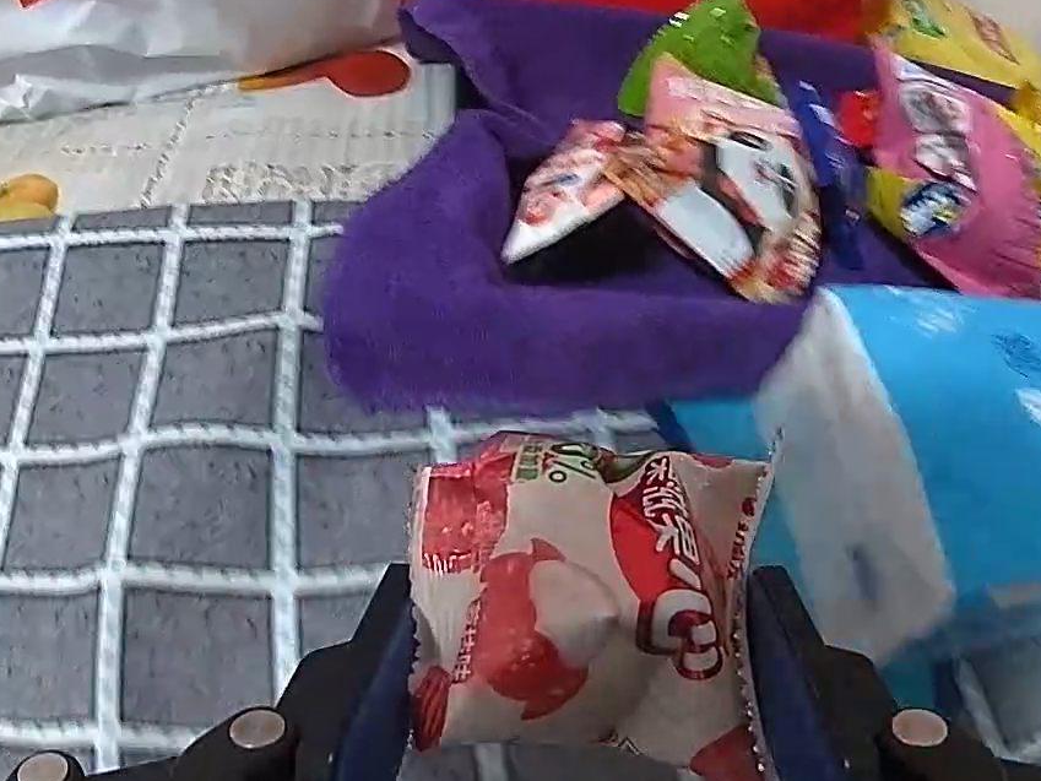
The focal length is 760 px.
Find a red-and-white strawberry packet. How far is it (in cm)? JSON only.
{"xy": [598, 607], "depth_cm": 10.0}
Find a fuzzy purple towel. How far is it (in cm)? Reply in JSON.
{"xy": [416, 288], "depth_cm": 18.0}
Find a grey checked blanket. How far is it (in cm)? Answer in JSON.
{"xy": [23, 423], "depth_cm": 17.3}
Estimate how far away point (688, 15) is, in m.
0.29
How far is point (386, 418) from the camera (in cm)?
19.8
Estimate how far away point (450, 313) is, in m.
0.18
